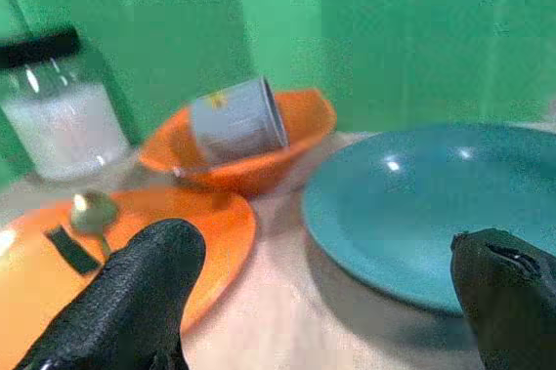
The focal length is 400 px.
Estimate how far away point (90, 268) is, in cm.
30.1
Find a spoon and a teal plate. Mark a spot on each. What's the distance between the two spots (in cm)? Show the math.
Spoon: at (93, 211), depth ≈ 33.9 cm
Teal plate: at (386, 204), depth ≈ 30.7 cm
Difference across the image ≈ 24.3 cm
Depth difference = 33.9 − 30.7 = 3.2 cm
Straight-line distance = √(difference across the image² + depth difference²) = √(24.3² + 3.2²) = 24.5 cm
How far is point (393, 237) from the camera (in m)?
0.276
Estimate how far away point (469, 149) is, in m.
0.334
